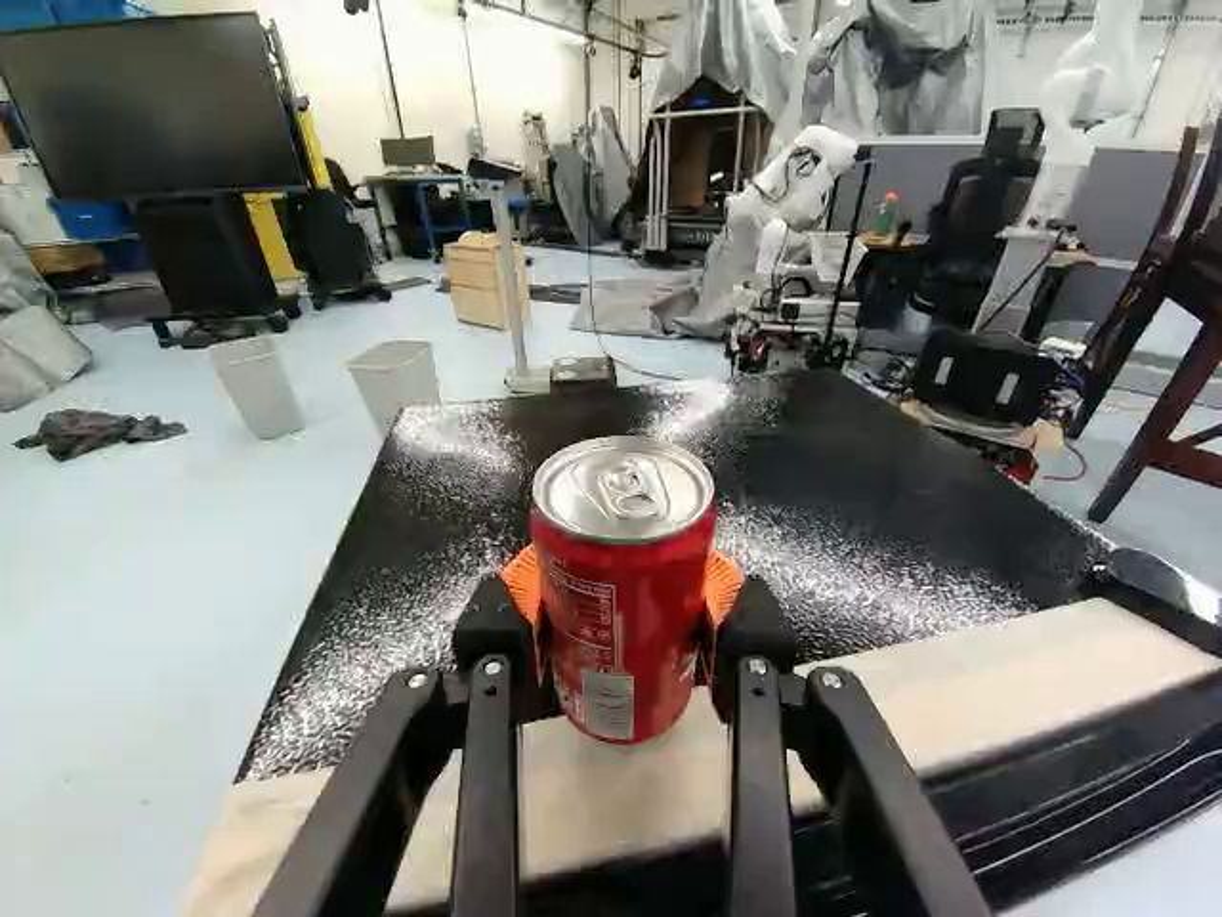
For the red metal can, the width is 0.048 m.
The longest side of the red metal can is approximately 0.113 m.
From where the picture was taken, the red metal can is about 0.136 m away.
